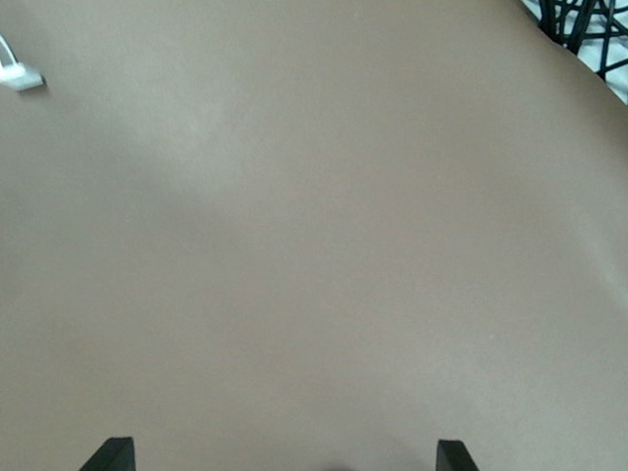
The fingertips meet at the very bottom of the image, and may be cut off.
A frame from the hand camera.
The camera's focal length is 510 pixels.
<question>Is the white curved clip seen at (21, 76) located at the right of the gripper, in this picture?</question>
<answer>no</answer>
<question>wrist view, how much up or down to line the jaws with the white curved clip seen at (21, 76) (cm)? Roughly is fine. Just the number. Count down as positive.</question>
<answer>-20</answer>
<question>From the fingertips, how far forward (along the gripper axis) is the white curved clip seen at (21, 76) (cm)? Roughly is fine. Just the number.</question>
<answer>26</answer>
